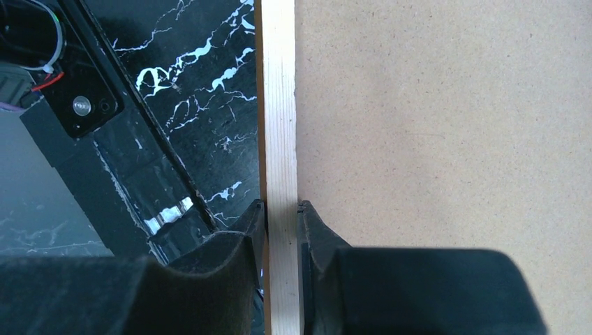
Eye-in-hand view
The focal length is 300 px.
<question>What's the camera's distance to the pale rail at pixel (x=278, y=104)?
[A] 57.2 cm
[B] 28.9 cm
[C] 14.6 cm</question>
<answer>C</answer>
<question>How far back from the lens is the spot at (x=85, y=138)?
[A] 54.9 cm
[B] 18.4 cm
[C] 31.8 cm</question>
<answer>C</answer>
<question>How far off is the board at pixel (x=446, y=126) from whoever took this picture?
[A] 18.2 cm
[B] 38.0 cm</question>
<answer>A</answer>
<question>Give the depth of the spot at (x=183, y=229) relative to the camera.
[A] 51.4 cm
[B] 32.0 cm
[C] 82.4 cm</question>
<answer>B</answer>
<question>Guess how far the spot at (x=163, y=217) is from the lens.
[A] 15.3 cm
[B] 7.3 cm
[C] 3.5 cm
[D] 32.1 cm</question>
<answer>D</answer>
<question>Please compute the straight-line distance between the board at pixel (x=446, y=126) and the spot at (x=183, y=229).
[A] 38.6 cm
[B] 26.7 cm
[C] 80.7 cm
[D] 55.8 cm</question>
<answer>B</answer>
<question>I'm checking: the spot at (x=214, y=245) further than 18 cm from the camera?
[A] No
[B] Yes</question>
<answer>A</answer>
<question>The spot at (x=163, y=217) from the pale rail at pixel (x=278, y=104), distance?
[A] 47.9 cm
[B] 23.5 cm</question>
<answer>B</answer>
